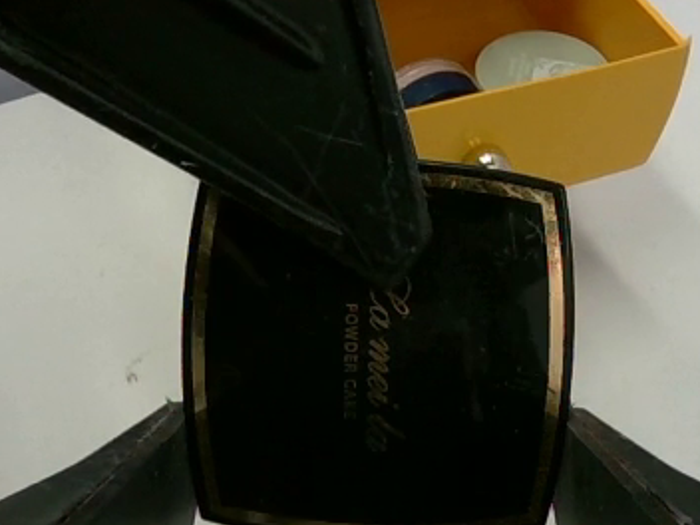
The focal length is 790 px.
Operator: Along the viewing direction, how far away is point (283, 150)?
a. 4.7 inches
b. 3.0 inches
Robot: a.
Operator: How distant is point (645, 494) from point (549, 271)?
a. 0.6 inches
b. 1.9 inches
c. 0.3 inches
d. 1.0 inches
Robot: b.
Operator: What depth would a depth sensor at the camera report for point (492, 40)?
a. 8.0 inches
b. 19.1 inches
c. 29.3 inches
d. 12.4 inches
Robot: b.
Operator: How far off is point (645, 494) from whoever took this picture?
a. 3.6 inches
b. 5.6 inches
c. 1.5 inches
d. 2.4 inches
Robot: a.
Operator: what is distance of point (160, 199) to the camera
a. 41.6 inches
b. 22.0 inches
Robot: b.
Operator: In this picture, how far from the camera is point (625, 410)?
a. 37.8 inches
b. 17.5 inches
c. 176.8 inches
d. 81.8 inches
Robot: b.
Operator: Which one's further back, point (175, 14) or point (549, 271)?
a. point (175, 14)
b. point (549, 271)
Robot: b.
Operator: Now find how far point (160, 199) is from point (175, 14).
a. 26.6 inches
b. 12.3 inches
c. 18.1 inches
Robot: c.
